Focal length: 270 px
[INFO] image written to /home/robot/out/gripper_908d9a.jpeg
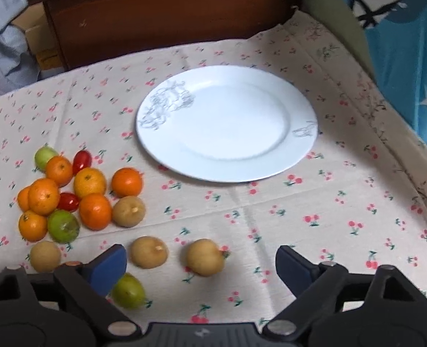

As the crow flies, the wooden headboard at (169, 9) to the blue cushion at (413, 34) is 37.8 centimetres.
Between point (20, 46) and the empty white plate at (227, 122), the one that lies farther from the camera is point (20, 46).
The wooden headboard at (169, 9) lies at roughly 40.3 centimetres from the camera.
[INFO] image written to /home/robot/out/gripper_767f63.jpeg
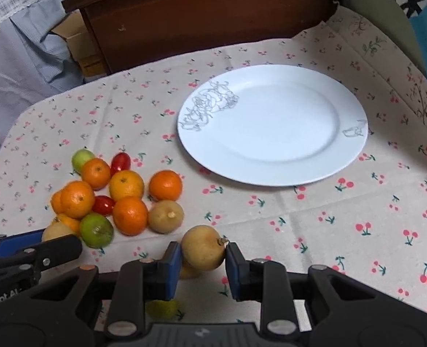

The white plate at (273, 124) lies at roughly 28.2 centimetres from the camera.
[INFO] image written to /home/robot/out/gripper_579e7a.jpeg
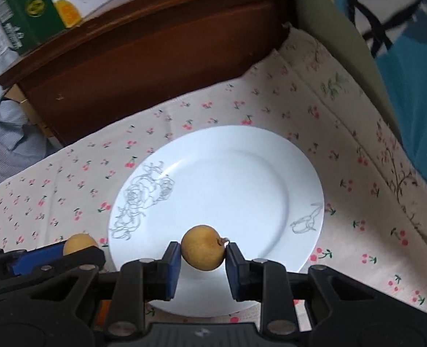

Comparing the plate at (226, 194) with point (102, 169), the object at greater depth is point (102, 169).
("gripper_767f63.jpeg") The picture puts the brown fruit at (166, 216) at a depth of 20.7 centimetres.
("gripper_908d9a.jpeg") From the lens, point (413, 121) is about 20.6 centimetres away.
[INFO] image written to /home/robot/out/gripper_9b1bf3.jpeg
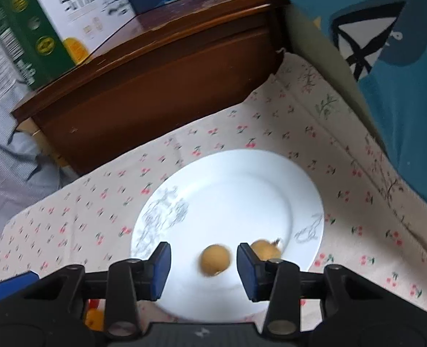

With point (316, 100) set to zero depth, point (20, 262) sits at 6.6 centimetres.
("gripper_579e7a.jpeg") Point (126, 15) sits 29.8 centimetres from the camera.
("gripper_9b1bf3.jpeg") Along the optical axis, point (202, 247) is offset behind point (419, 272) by 10.3 centimetres.
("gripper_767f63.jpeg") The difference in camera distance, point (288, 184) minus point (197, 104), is -9.5 centimetres.
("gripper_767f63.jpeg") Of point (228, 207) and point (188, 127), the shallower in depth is point (228, 207).
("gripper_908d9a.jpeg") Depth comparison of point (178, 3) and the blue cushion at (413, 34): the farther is point (178, 3).
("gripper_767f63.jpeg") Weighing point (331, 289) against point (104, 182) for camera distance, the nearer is point (331, 289).
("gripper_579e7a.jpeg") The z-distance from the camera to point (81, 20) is 31.3 centimetres.
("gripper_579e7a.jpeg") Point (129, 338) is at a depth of 5.2 centimetres.
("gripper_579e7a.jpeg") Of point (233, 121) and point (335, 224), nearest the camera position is point (335, 224).
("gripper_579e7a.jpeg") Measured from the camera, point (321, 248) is 20.3 centimetres away.
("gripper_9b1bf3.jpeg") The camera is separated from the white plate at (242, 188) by 30.6 centimetres.
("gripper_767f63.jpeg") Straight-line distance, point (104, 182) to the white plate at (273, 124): 18.5 centimetres.
